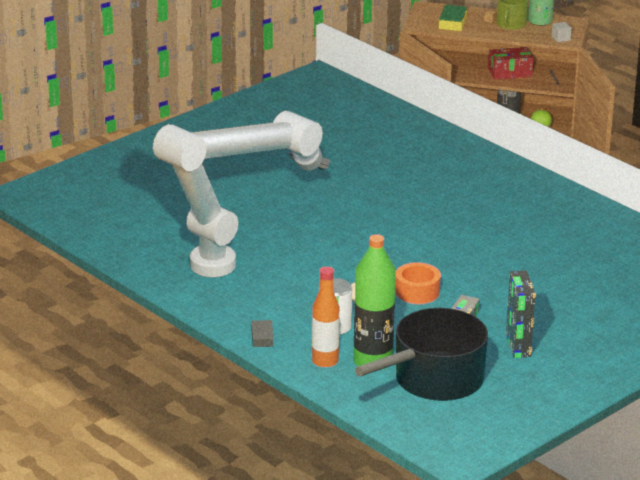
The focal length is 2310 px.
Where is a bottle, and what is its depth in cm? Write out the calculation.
Pixel: (374, 304)
Endpoints: (355, 300), (394, 301)
Span in the image = √((394 - 355)² + (301 - 300)²) = 39 px
Actual span ≈ 8.5 cm
Distance = focal length · actual span / span in the image = 2310 · 8.5 / 39 = 503.5 cm
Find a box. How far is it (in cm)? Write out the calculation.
Pixel: (520, 314)
Endpoints: (517, 357), (523, 271)
Span in the image = √((523 - 517)² + (357 - 271)²) = 86 px
Actual span ≈ 19.2 cm
Distance = focal length · actual span / span in the image = 2310 · 19.2 / 86 = 515.7 cm
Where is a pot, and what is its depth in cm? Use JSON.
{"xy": [437, 354], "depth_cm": 513.0}
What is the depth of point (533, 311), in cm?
507.2
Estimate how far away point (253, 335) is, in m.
5.153
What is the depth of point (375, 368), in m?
4.850
